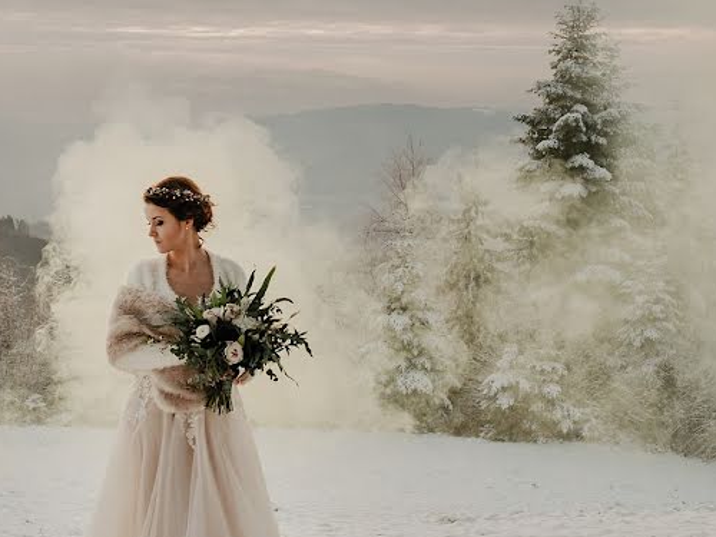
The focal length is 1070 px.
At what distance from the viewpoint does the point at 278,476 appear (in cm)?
1838

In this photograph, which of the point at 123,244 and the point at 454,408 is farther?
the point at 454,408

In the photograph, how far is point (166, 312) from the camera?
5.89m

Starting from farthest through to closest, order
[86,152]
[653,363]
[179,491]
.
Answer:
[653,363], [86,152], [179,491]

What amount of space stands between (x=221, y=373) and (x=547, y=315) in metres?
21.3

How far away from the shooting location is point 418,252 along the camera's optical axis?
25099mm

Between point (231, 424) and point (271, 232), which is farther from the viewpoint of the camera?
point (271, 232)

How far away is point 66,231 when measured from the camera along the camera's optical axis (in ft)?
78.6

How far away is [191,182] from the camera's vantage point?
6023 millimetres

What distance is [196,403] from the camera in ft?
19.6

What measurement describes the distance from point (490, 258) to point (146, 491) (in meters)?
20.7

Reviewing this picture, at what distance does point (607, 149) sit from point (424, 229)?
5190 mm

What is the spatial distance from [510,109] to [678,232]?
5473 mm

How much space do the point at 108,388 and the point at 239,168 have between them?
6934mm

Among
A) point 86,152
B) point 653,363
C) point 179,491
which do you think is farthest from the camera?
point 653,363

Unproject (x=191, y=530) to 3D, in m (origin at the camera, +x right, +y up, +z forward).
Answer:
(-0.90, -1.42, 5.87)

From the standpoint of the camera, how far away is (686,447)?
24623 millimetres

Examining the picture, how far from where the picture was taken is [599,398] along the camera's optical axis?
84.0ft

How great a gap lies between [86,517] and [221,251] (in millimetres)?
7788

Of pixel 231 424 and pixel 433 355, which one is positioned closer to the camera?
pixel 231 424

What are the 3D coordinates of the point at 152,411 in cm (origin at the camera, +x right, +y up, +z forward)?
(-115, -80, 607)

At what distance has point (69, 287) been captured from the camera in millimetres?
25705

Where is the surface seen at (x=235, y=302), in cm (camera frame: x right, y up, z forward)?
(-65, -18, 578)
